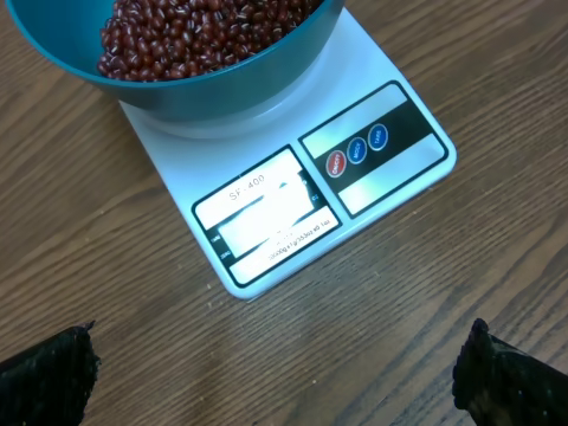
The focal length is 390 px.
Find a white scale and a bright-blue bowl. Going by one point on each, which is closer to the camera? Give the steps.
White scale: pixel (285, 173), depth ≈ 21.9 cm
Bright-blue bowl: pixel (59, 24), depth ≈ 19.0 cm
Comparison: 19.0 < 21.9
Closer: bright-blue bowl
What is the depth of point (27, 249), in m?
0.246
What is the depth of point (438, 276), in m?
0.214
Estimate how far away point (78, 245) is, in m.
0.243
